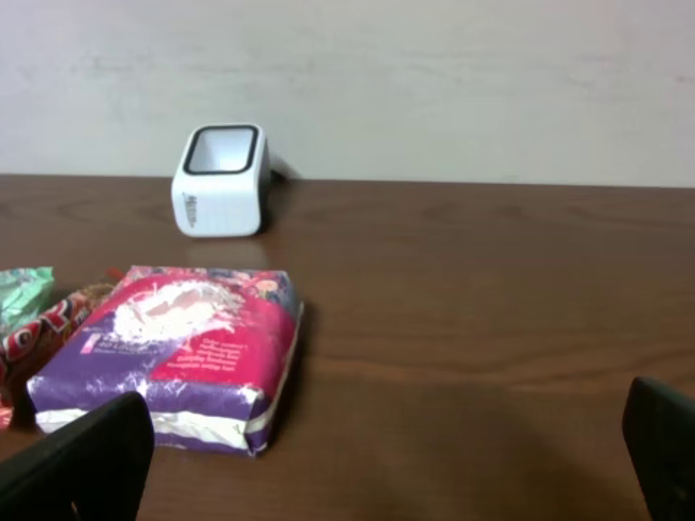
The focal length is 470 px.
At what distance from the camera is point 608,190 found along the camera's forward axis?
0.553 meters

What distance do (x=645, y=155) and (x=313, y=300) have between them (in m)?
0.439

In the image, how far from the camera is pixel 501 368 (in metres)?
0.322

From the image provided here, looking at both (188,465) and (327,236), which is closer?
(188,465)

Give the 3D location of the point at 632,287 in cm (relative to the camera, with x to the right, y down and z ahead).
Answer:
(24.6, 2.3, 38.9)

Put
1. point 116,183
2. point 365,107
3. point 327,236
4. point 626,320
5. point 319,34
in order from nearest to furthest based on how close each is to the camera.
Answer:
point 626,320
point 327,236
point 319,34
point 365,107
point 116,183

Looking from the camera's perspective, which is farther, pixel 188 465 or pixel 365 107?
pixel 365 107

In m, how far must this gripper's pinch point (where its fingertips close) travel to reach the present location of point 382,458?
0.192

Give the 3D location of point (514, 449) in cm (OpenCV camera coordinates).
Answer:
(9.8, 11.0, 26.7)

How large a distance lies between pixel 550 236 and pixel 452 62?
22.4 centimetres

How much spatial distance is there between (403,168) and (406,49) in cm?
14.1

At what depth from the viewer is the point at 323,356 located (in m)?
0.343

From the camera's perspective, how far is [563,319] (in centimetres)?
36.0

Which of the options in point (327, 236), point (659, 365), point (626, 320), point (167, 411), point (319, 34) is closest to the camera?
point (167, 411)

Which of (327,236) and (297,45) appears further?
(297,45)

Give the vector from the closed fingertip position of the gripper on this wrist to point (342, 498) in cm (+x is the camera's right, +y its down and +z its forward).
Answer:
(-0.8, 9.3, 15.6)

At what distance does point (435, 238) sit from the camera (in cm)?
47.9

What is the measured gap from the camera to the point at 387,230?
0.497 metres

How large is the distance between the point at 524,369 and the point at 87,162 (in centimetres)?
62.9

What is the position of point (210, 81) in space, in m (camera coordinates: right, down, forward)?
(-0.165, -0.217, 0.578)

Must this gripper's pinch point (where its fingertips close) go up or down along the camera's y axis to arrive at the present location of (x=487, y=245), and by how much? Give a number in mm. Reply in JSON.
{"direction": "up", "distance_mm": 50}

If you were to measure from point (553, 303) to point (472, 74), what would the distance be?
0.943ft

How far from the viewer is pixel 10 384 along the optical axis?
298mm

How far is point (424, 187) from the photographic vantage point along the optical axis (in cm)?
58.7

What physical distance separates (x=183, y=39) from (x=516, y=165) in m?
0.424

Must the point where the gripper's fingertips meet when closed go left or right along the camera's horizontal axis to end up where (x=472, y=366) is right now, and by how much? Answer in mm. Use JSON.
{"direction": "right", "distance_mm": 82}

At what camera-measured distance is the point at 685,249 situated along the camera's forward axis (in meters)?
0.435
